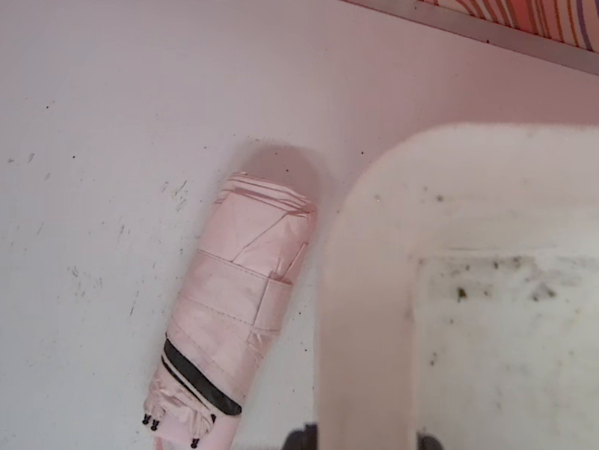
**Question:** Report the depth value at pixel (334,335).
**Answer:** 8.3 cm.

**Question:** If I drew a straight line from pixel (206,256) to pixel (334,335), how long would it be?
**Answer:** 24.8 cm.

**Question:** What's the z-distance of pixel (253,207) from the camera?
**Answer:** 32.0 cm.

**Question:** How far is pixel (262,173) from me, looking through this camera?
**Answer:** 37.1 cm.

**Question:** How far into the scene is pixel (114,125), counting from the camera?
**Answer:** 38.1 cm.

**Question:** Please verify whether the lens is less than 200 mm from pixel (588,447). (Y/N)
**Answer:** Y.

